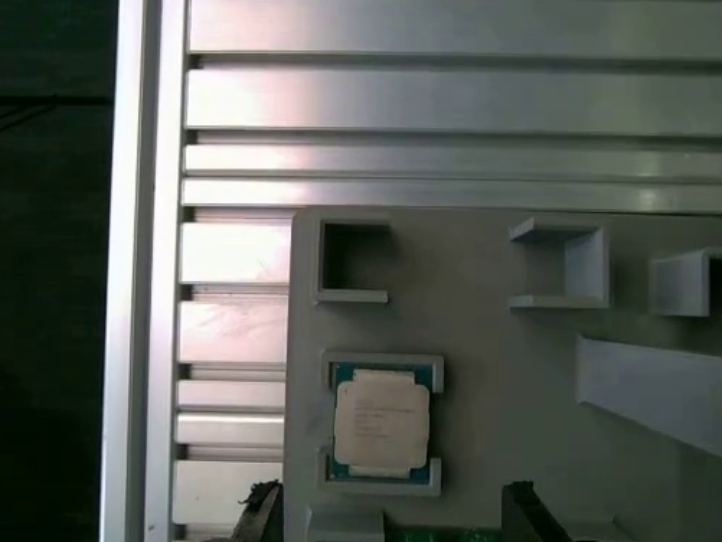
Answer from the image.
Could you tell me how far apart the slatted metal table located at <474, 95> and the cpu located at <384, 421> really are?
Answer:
16.8 cm
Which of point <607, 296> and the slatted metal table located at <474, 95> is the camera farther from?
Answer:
the slatted metal table located at <474, 95>
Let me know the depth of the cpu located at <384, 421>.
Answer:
26.2 cm
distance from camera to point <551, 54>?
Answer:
29.4 cm
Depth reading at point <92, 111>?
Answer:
115.1 cm
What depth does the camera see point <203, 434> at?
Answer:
28.5 cm
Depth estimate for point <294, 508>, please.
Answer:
27.4 cm
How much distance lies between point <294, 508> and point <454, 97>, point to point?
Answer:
21.9 cm
